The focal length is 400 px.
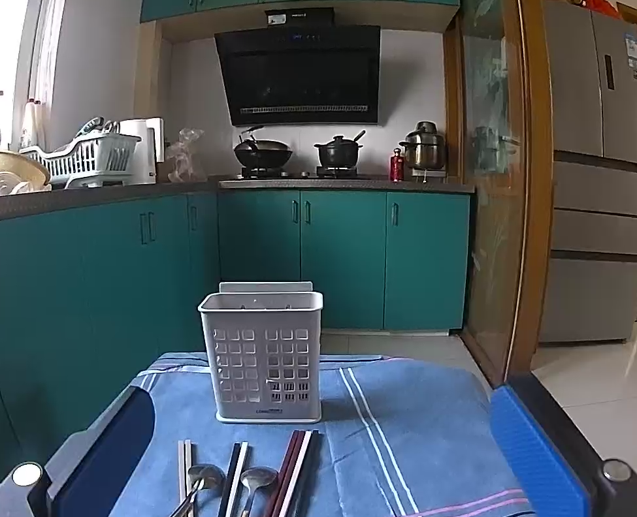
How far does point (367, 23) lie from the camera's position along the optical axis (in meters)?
2.196

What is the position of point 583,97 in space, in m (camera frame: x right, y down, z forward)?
(1.327, -0.830, 1.596)

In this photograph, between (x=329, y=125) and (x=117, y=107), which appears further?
(x=329, y=125)

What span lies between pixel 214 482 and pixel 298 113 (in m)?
2.251

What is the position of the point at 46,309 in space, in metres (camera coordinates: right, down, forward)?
(-0.639, 0.112, 0.783)

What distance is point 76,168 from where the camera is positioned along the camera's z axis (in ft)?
3.663

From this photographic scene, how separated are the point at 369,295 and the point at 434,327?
40.1 centimetres

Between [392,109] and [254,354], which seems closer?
[254,354]

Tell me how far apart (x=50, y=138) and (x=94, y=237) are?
804 millimetres

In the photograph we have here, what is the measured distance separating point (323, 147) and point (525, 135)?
1150mm

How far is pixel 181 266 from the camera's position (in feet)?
5.233

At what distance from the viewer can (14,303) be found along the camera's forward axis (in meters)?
0.674

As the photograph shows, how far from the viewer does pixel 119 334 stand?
111.7 cm

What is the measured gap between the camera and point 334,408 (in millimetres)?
521

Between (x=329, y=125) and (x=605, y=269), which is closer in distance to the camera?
(x=605, y=269)

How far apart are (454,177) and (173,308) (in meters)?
1.753

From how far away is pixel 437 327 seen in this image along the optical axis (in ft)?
6.787

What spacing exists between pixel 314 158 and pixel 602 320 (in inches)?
75.86

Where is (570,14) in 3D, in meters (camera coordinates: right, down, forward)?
(1.305, -1.297, 1.511)

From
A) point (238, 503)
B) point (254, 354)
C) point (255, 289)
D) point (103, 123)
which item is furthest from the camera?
point (103, 123)

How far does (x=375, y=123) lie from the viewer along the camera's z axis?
7.838ft

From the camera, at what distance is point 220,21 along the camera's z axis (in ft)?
6.830

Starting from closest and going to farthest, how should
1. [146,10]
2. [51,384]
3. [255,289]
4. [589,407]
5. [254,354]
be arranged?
[254,354], [255,289], [51,384], [589,407], [146,10]
